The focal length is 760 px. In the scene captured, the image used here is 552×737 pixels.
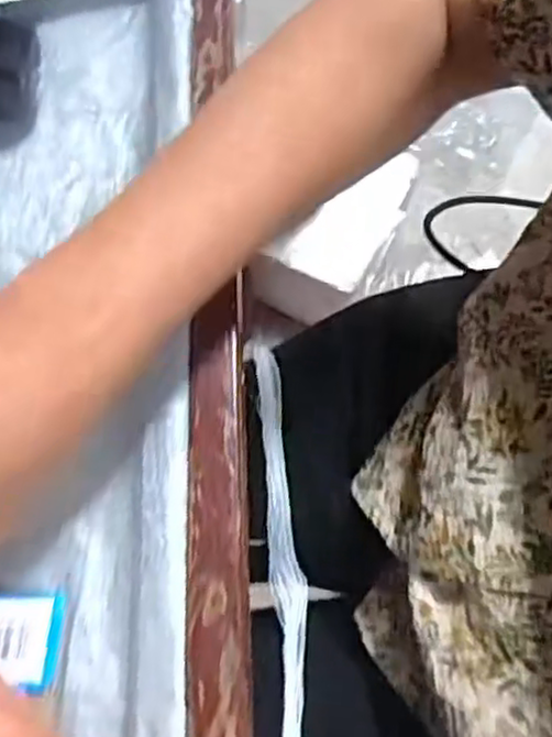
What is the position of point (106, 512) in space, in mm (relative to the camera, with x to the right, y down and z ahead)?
(-63, 52, 312)

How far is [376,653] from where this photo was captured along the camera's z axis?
17.62 inches

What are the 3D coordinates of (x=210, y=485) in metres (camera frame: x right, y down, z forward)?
(-0.024, 0.042, 0.308)

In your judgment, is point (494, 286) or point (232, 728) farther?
point (494, 286)

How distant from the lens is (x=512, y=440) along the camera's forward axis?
0.358 m

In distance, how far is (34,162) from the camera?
0.363m

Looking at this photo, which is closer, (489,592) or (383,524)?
(489,592)

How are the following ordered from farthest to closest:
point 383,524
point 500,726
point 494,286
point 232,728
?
point 383,524, point 494,286, point 500,726, point 232,728

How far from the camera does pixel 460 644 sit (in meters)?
0.367

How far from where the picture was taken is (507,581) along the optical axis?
35.1cm

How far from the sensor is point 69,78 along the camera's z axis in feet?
1.237

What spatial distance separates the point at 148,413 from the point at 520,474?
17.2cm

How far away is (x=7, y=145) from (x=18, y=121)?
1.4 centimetres

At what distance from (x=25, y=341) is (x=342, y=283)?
28.43 inches

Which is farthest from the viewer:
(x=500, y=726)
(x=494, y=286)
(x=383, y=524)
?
(x=383, y=524)

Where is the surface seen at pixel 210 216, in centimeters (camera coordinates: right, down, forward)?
(-2.3, -5.6, 26.9)

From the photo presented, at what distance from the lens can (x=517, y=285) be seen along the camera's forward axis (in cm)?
37.9

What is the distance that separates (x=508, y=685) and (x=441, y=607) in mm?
45

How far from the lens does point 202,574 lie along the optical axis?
297mm

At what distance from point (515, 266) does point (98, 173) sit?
8.47 inches

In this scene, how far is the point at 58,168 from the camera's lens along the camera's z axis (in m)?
0.363

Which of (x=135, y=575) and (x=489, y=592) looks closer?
(x=135, y=575)

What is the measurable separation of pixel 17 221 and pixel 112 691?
0.655 feet
